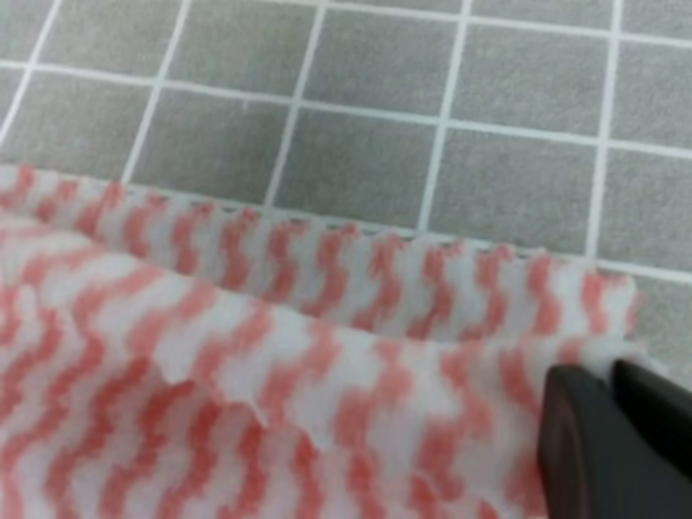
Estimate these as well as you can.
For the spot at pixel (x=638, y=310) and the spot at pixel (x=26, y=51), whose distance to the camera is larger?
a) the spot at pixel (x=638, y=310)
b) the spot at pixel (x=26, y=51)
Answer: b
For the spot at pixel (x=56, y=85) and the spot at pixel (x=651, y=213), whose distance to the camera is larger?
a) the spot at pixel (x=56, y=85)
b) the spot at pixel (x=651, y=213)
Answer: a
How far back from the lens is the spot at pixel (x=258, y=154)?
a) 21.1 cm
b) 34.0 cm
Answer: a
